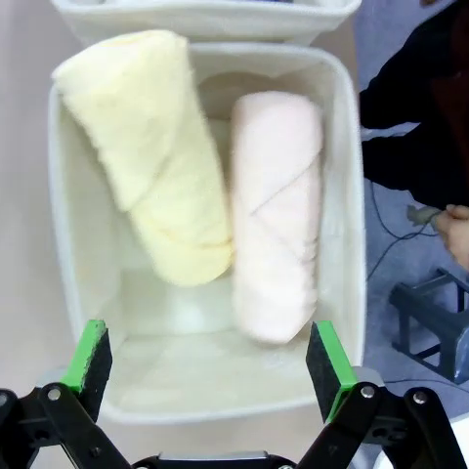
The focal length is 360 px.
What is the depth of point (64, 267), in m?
0.233
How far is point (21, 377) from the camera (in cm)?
38.0
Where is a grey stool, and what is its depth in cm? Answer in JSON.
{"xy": [441, 327], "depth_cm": 110.3}
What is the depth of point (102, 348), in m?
0.121
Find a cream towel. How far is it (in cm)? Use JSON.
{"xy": [275, 205], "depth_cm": 27.4}
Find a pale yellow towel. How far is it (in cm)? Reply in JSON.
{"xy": [152, 147], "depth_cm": 20.4}
